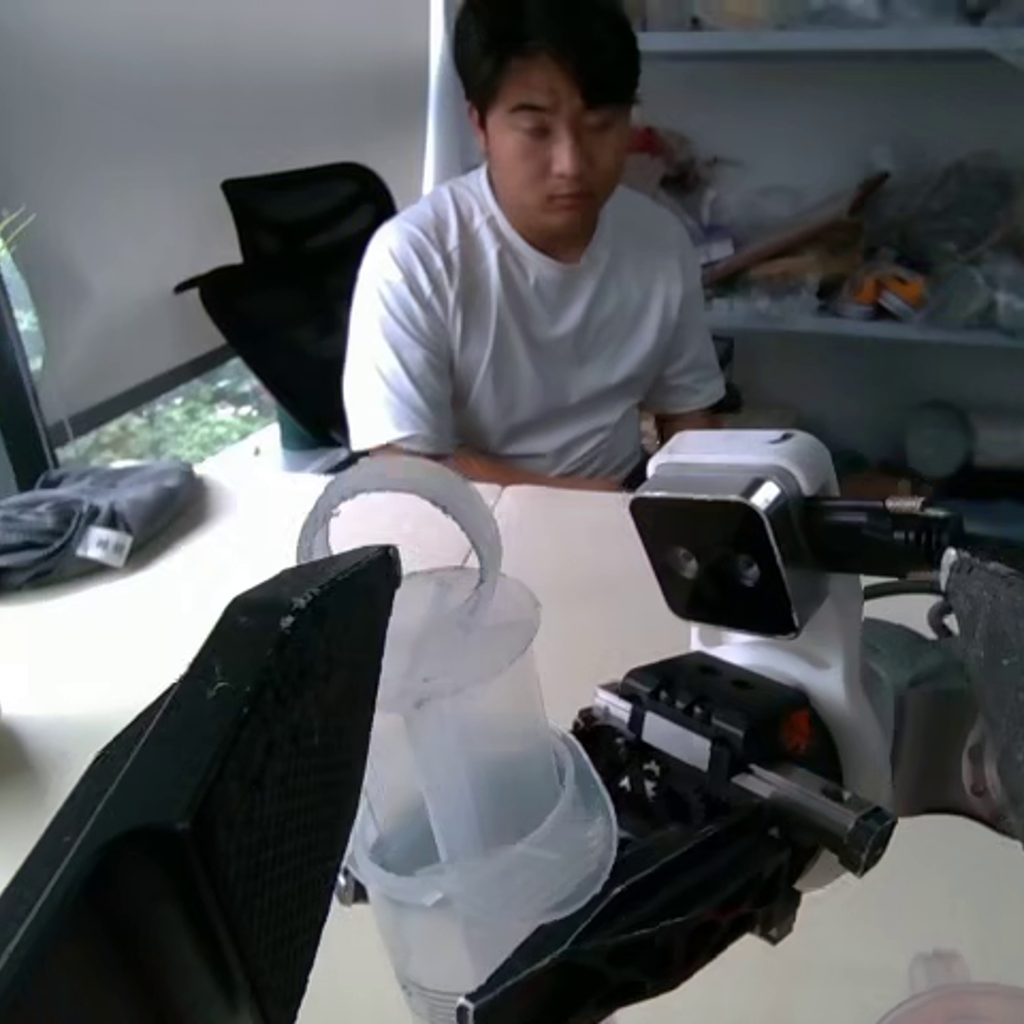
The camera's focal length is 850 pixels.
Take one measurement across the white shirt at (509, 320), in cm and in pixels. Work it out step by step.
Real size ~ 46.9 cm
Endpoints: (355, 300), (711, 348)
Apparent size = sqrt((711 - 355)**2 + (348 - 300)**2) = 359 px
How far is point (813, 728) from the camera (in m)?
0.207
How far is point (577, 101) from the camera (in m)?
0.864
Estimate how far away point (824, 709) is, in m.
0.211
